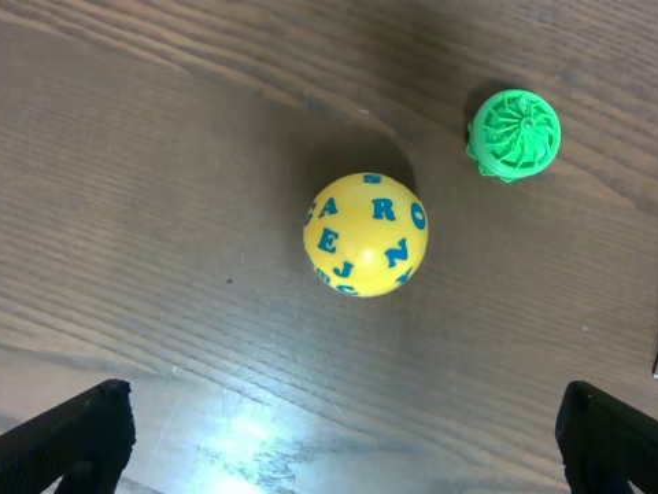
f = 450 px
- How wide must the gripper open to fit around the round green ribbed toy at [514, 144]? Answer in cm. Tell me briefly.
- 5.2cm or so.
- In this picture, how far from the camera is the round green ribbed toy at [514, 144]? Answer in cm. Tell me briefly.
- Somewhere near 25.5cm.
